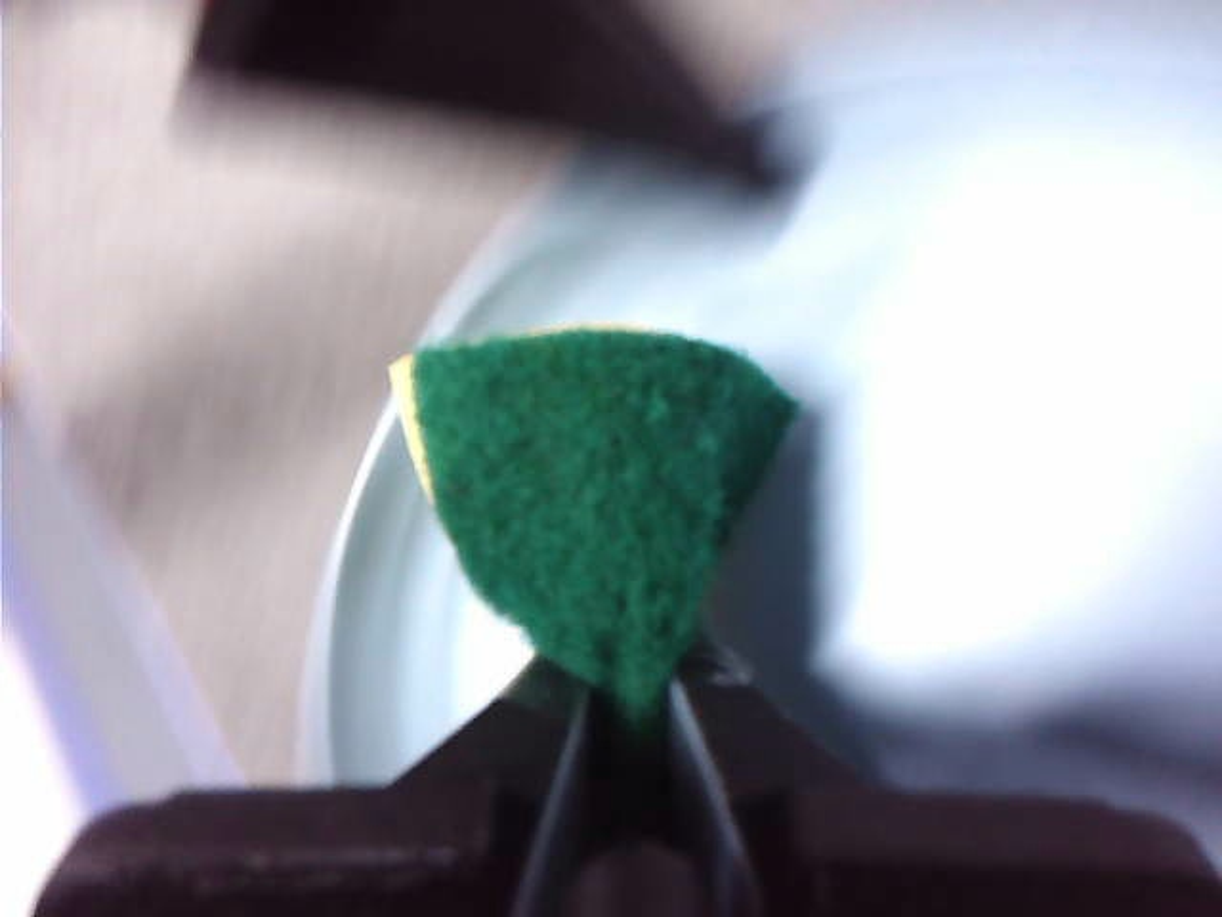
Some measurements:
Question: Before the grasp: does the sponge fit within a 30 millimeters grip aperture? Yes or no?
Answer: no

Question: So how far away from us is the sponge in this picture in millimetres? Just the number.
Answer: 114

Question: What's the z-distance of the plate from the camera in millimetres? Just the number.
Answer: 153

